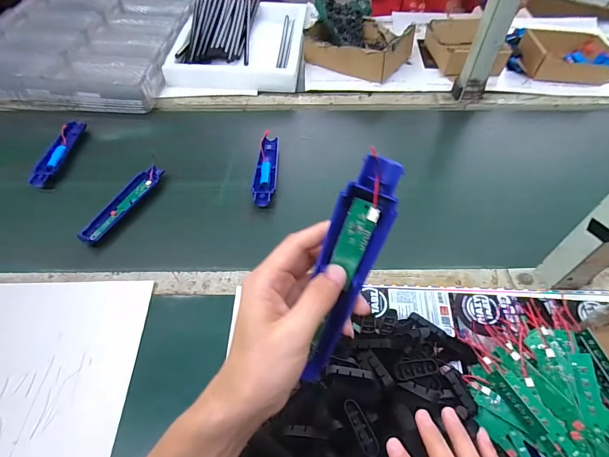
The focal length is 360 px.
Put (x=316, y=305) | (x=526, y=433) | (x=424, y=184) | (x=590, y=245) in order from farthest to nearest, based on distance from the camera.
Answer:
(x=424, y=184) → (x=590, y=245) → (x=526, y=433) → (x=316, y=305)

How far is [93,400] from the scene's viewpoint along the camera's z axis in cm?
43.7

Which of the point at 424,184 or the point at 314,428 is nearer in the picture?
the point at 314,428

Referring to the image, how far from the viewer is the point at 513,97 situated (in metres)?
0.802

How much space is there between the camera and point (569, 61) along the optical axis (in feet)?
2.850

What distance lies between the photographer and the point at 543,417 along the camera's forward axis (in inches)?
14.58

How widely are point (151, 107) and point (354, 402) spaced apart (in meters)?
0.701

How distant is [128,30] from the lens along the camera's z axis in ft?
2.973

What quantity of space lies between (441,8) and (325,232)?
3.793 ft

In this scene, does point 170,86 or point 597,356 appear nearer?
point 597,356

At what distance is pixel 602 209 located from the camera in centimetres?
41.3

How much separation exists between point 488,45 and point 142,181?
67.5 centimetres

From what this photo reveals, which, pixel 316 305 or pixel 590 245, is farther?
pixel 590 245

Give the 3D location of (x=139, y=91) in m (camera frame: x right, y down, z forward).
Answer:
(-0.326, -0.269, 0.718)

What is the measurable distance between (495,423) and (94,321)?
49.2 centimetres

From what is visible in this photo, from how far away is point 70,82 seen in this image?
0.770 m

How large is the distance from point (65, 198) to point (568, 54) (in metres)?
1.135

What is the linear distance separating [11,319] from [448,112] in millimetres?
841

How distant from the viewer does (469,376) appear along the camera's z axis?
0.415 meters

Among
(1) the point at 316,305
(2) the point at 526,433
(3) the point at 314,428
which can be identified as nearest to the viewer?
(1) the point at 316,305

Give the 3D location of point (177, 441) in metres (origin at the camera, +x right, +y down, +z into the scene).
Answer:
(-0.087, 0.146, 0.247)

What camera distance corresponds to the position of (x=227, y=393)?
239 millimetres

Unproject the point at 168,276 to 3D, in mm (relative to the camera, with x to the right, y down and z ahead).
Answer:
(-192, 69, 512)
